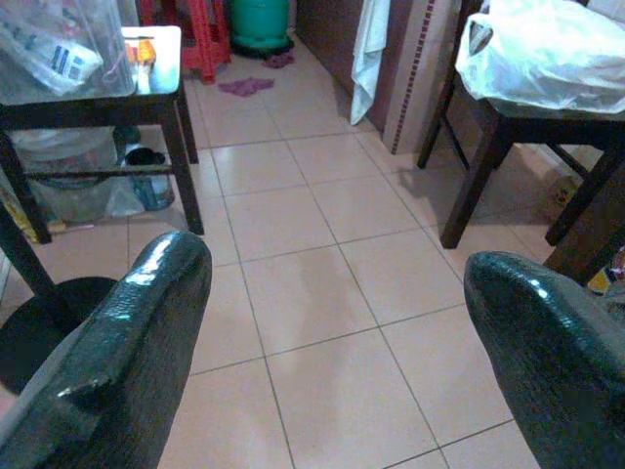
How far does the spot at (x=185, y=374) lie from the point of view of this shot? 87 millimetres
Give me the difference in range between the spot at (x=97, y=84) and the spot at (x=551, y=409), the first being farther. 674 millimetres
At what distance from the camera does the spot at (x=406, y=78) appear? 1260 millimetres
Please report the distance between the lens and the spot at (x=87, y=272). 962 millimetres
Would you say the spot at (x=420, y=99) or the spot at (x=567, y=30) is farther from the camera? the spot at (x=420, y=99)
